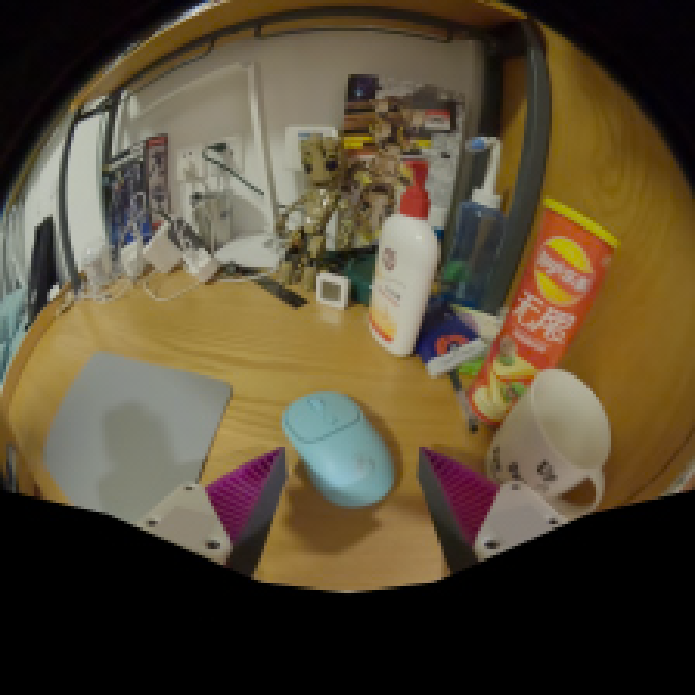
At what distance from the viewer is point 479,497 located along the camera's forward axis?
0.299 feet

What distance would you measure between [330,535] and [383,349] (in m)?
0.21

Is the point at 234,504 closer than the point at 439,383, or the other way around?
the point at 234,504

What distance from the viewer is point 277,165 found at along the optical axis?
1.388 feet

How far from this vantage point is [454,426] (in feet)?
0.78

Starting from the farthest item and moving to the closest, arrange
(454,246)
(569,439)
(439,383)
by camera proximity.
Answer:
(454,246) > (439,383) > (569,439)

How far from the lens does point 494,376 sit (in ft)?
0.70

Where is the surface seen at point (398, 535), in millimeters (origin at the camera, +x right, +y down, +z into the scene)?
(37, 139, 162)

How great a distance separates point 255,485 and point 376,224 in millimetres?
432

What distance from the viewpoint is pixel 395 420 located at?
242 mm

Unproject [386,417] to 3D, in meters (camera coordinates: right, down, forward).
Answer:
(0.035, 0.065, 0.244)

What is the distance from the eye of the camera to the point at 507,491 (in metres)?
0.09

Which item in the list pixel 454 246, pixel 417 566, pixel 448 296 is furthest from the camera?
pixel 448 296

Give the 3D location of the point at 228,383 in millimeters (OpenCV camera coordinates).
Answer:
(-122, 37, 255)

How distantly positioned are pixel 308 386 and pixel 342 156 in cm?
33.6

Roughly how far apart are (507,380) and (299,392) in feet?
0.63

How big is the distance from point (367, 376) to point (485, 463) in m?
0.15

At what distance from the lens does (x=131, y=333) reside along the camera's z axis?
298 mm

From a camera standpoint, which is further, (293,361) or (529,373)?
(293,361)

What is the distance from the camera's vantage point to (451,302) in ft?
1.23

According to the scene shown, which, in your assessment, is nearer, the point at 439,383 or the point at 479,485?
the point at 479,485

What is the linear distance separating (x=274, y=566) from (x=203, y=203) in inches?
20.29

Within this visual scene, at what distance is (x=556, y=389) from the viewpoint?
179 mm
